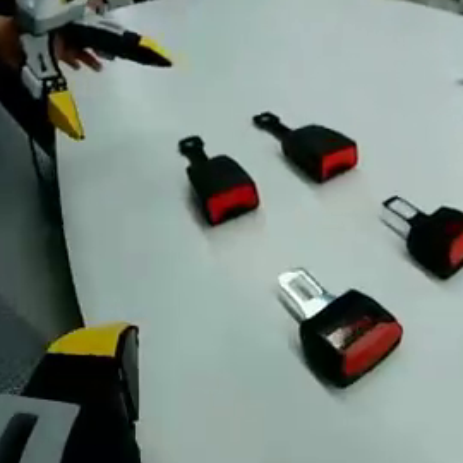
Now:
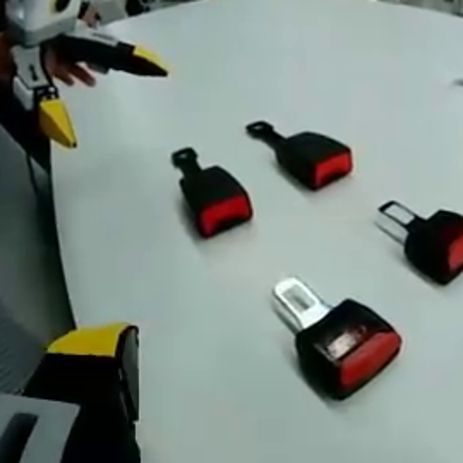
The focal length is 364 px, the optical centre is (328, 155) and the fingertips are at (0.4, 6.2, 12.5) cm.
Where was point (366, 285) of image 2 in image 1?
[368, 277]
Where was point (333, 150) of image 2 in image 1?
[339, 143]
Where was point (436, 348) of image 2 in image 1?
[437, 342]
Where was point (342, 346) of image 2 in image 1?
[346, 335]
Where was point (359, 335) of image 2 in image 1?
[362, 324]
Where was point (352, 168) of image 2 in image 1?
[357, 162]
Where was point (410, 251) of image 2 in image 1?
[412, 245]
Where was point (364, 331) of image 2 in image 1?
[367, 321]
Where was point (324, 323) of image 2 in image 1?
[328, 312]
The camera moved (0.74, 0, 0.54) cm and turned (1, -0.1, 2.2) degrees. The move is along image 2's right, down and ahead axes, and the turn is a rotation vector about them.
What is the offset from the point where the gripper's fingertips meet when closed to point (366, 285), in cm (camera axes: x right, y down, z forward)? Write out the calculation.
Same point in image 1: (368, 277)
Lens distortion: small
Without the rotation = (368, 277) rotated by (-1, 0.1, -2.2) degrees = (374, 282)
Disparity in x = 374 - 366 = 8 px, too small to triangulate
Estimated depth ≈ 25.5 cm
Right of the camera ≈ 2.8 cm
Down from the camera ≈ 9.6 cm
From the fingertips = (right, down, depth) - fingertips = (2.8, 9.6, 25.5) - (0.4, 6.2, 12.5) = (2.4, 3.4, 13.0) cm
Is that point where the fingertips would close? no
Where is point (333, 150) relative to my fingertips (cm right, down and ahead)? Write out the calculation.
Same point in image 1: (339, 143)
Lens distortion: small
Without the rotation = (339, 143) rotated by (-1, 0.1, -2.2) degrees = (339, 149)
Disparity in x = 339 - 333 = 6 px, too small to triangulate
Estimated depth ≈ 35.3 cm
Right of the camera = (x - centre x) × depth / focal length = (333 - 328) × 35.3 / 364 = 0.5 cm
Down from the camera = (y - centre y) × depth / focal length = (150 - 155) × 35.3 / 364 = -0.5 cm
From the fingertips = (right, down, depth) - fingertips = (0.5, -0.5, 35.3) - (0.4, 6.2, 12.5) = (0.1, -6.7, 22.8) cm
Is that point where the fingertips would close? no
